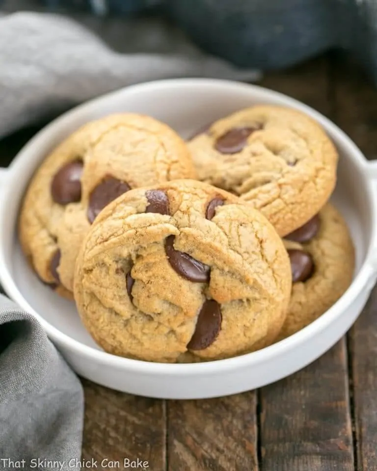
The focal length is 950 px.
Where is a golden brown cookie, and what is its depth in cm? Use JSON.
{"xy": [182, 275], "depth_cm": 36.6}
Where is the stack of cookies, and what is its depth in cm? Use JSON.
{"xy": [191, 233], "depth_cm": 36.0}
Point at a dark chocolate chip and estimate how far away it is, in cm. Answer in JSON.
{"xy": [105, 195], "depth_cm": 39.9}
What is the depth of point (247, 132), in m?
0.421
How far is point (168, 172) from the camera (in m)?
0.396
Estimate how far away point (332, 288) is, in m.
0.396
